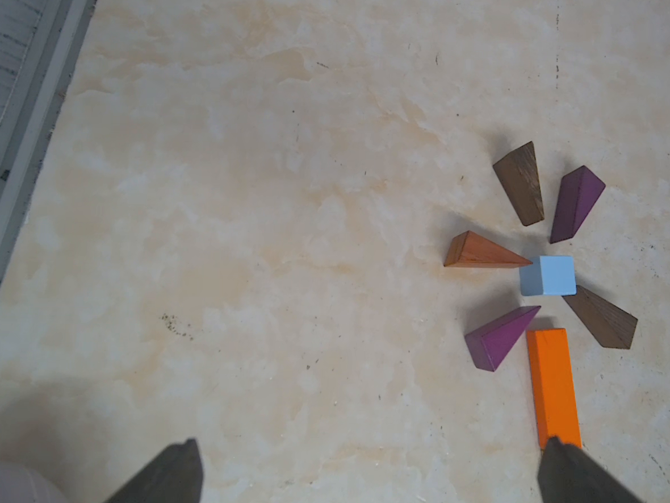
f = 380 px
[request] how much further forward from fingertips to the orange bar located at (549, 353)
Answer in inches.
[reply] Counting only the direction the gripper points, the orange bar located at (549, 353) is ahead of the jaw tips by 6.9 inches.
[request] What left-right shift would put the TCP in line with the orange bar located at (549, 353)? Answer in inches.
[reply] I need to move sideways to line up with the orange bar located at (549, 353), and the move is 6.0 inches right.
[request] Identify whether the light-blue cube located at (549, 274) is left or right of the gripper in the image.
[reply] Aligning the TCP with the light-blue cube located at (549, 274) requires a shift to the right.
[request] How far should the end effector advance along its axis to be level with the light-blue cube located at (549, 274)? Answer in inches.
[reply] The axial distance from the jaws to the light-blue cube located at (549, 274) is 7.7 inches.
